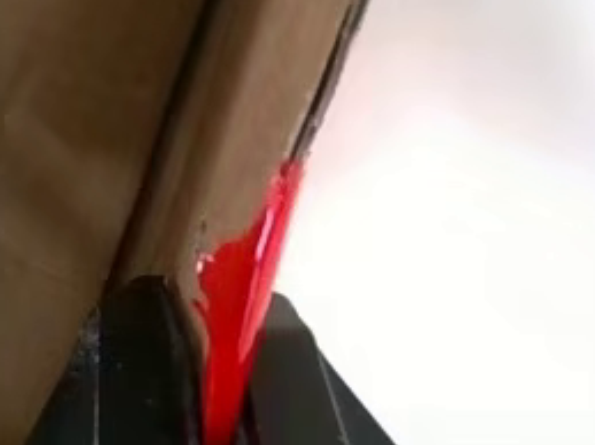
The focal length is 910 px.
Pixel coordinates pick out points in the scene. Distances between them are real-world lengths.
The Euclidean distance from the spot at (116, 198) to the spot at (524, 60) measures eight centimetres.
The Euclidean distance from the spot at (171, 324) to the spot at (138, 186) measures four centimetres.
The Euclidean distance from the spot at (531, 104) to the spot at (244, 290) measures ten centimetres.
